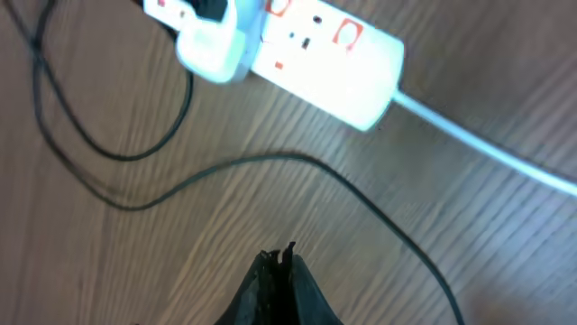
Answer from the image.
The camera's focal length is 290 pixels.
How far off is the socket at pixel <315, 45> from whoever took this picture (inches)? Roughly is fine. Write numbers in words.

eight inches

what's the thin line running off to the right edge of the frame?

It's a white cable.

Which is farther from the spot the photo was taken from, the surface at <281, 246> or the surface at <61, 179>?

the surface at <61, 179>

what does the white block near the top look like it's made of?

Hard, smooth plastic

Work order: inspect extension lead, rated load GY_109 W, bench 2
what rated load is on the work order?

GY_109 W

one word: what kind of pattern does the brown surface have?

Woodgrain

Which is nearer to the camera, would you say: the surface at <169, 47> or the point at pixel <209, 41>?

the point at pixel <209, 41>

